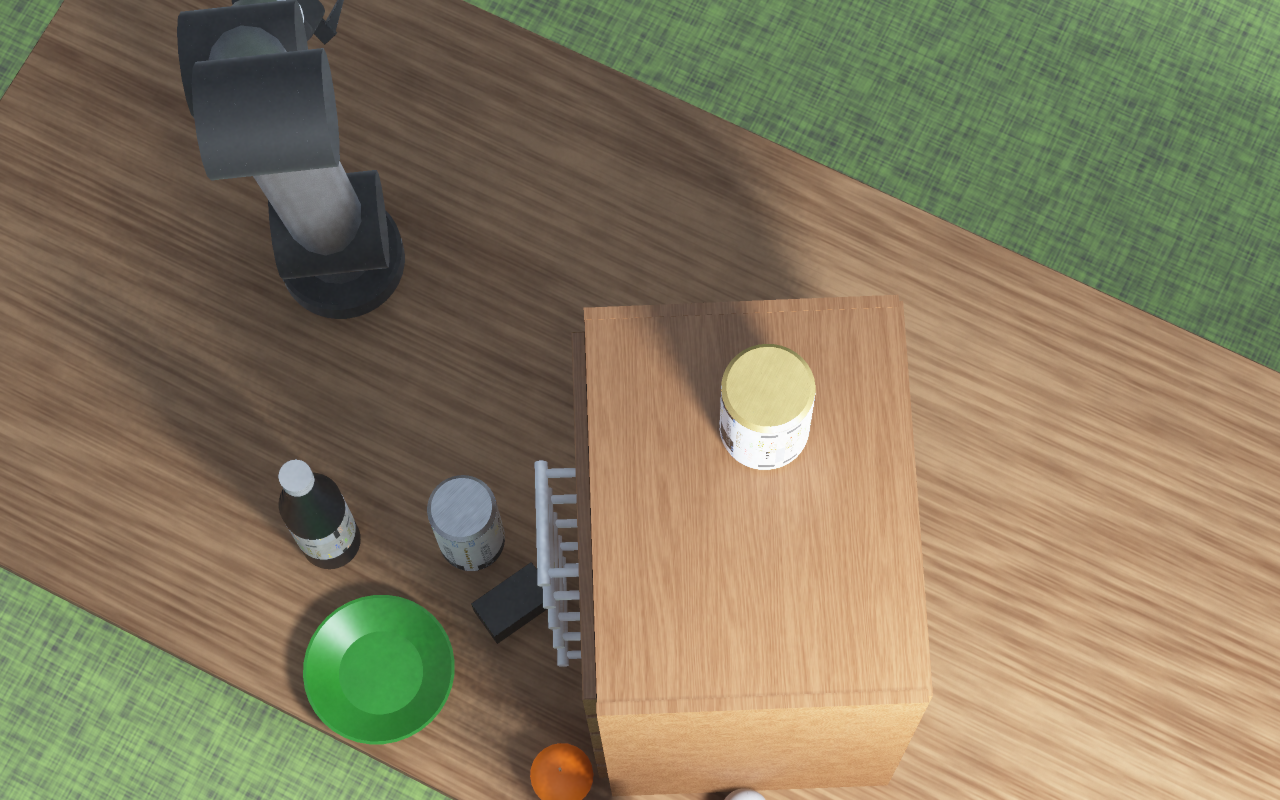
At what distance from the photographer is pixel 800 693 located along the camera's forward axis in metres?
1.935

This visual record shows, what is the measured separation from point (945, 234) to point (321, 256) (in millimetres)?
641

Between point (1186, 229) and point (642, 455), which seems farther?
point (1186, 229)

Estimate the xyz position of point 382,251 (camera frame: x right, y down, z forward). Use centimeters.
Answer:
(-25.2, -14.6, 237.7)

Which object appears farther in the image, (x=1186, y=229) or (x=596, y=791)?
(x=1186, y=229)

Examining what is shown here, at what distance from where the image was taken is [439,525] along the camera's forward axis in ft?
7.520

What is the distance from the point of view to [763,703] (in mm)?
1933

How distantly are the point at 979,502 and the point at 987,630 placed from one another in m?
0.130

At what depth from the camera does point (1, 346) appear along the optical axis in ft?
8.155

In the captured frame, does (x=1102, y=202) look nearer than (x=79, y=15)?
No

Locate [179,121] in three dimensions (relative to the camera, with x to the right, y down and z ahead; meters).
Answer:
(-0.486, -0.294, 2.560)

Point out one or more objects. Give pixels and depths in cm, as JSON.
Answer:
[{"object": "block", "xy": [511, 603], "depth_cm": 235.8}, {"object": "can", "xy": [466, 522], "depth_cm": 229.3}]

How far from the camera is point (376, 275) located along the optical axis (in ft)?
8.086

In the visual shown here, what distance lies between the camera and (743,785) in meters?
2.298

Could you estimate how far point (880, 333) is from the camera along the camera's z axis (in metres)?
2.028

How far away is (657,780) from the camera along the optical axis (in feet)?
7.385

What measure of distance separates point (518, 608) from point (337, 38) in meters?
0.664

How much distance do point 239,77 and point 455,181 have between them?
581 millimetres
